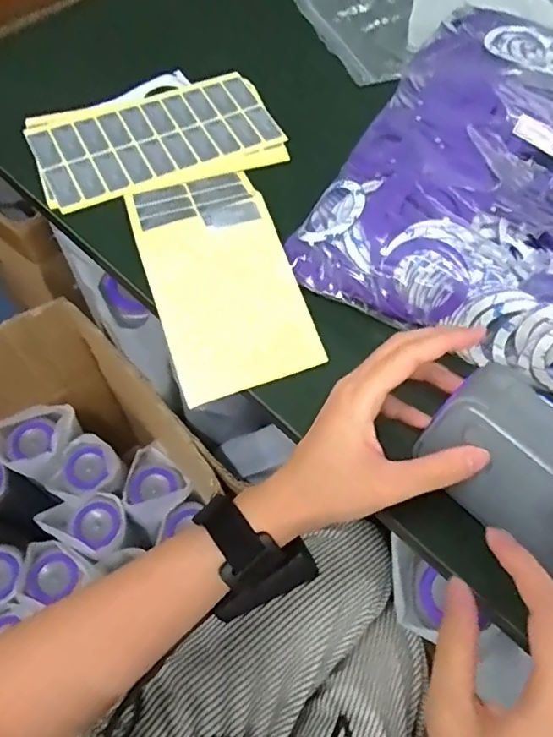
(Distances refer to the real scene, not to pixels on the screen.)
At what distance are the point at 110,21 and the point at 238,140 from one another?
895 mm

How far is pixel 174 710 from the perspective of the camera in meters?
0.467

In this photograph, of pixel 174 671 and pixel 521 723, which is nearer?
pixel 521 723

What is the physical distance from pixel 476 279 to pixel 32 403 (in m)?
0.665

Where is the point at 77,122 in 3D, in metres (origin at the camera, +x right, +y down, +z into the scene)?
(-0.181, -0.223, 0.512)

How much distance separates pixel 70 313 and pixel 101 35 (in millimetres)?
776

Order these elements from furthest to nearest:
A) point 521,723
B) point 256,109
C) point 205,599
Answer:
point 256,109, point 205,599, point 521,723

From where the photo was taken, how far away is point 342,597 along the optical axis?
0.537 m

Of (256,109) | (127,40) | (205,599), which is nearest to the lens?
(205,599)

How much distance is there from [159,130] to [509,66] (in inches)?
12.09

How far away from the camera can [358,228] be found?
16.50 inches

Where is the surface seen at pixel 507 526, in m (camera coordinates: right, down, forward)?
(0.138, 0.094, 0.337)

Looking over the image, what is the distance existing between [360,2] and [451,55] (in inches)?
8.26

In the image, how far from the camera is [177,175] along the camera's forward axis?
492 mm

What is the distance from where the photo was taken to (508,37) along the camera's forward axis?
492 mm

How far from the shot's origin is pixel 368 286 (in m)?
0.416

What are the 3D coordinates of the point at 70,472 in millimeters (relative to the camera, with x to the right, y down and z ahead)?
(-293, 147, 801)

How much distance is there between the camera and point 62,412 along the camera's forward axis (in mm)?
814

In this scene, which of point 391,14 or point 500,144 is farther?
point 391,14

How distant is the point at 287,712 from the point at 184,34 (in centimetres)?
143.9

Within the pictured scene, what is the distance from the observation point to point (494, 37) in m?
0.493

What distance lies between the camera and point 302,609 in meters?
0.531

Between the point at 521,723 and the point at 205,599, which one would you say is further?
the point at 205,599
